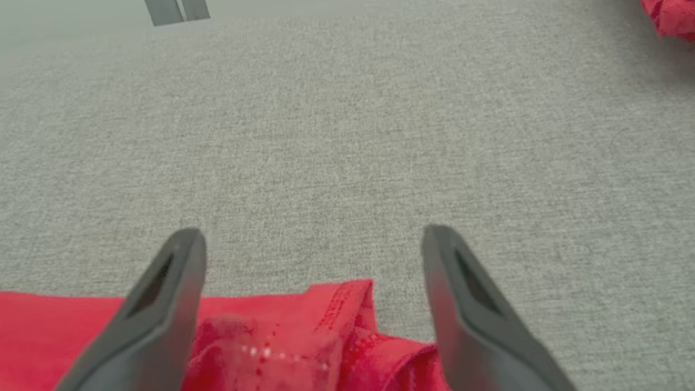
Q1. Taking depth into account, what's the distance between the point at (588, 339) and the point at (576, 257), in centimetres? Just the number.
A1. 3.2

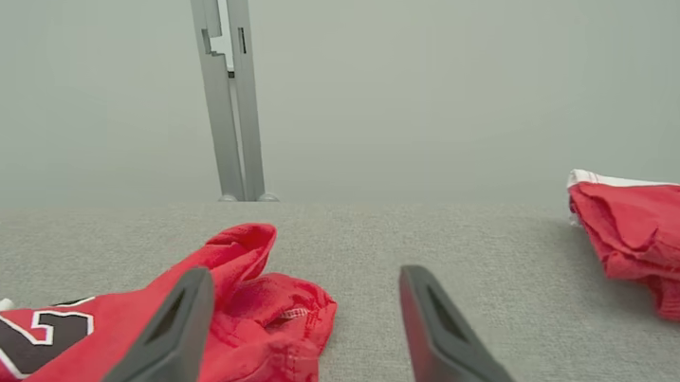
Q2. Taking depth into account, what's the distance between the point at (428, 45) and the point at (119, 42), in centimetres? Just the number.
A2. 45.9

